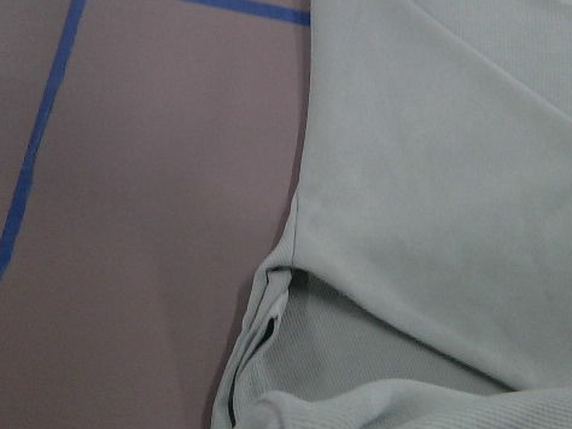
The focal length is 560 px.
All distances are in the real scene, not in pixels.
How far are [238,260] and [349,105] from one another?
0.400 feet

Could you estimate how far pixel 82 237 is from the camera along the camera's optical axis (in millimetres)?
348

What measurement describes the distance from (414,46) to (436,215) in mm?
113

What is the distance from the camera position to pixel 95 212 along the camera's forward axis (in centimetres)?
35.0

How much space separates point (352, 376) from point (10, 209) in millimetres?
235

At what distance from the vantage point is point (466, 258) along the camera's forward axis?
13.88 inches

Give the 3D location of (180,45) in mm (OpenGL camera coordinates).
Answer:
(-70, 112, -367)

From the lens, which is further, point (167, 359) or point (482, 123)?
point (482, 123)

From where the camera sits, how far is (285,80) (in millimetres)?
364

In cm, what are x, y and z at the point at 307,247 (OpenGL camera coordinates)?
(1.3, -2.0, -34.9)

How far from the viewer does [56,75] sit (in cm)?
36.1

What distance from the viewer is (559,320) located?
1.146 feet

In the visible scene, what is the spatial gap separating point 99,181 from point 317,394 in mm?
187

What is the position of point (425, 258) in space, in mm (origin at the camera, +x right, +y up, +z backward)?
(86, -27, -351)

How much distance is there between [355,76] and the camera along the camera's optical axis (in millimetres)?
365

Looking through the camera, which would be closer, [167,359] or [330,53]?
[167,359]

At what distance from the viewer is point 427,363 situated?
343mm

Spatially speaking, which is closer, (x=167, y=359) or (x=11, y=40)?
(x=167, y=359)

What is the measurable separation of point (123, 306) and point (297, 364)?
111mm

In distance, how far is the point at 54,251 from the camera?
346mm

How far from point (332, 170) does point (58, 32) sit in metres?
0.20
